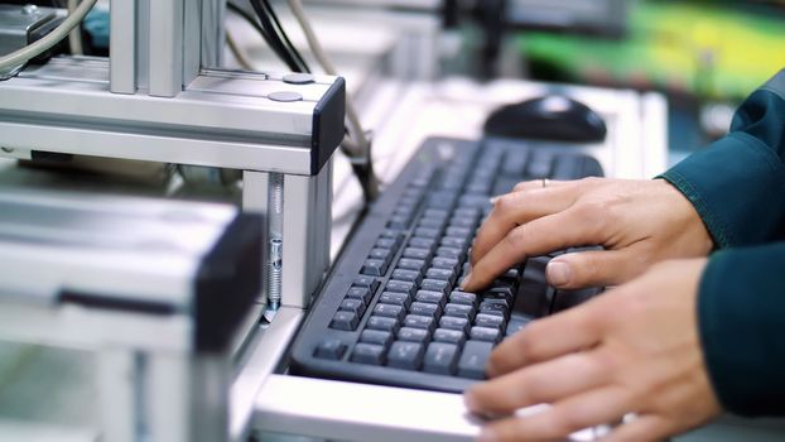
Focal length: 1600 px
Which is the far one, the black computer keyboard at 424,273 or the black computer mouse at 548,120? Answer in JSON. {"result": "black computer mouse"}
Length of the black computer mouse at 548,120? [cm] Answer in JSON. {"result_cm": 12}
